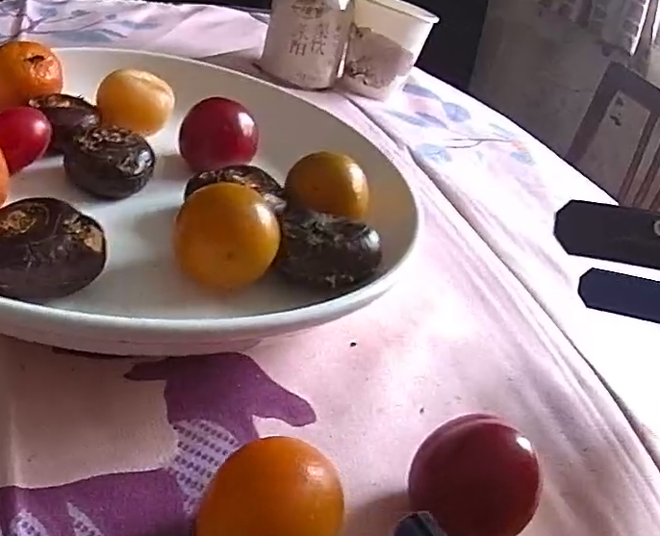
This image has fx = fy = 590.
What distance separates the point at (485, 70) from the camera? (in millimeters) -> The estimated depth of the point at (485, 70) from the camera is 1635 millimeters.
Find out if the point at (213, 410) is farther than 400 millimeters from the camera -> No
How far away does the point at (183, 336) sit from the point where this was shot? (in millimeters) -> The distance between the lens and the point at (183, 336) is 149 millimeters.
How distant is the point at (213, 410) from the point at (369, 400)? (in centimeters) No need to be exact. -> In the real scene, the point at (369, 400) and the point at (213, 410) are separated by 6 centimeters, point to point.
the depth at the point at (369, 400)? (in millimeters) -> From the lens, the point at (369, 400) is about 205 millimeters away.
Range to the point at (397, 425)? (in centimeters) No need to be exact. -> From the lens, the point at (397, 425) is about 20 centimeters away.
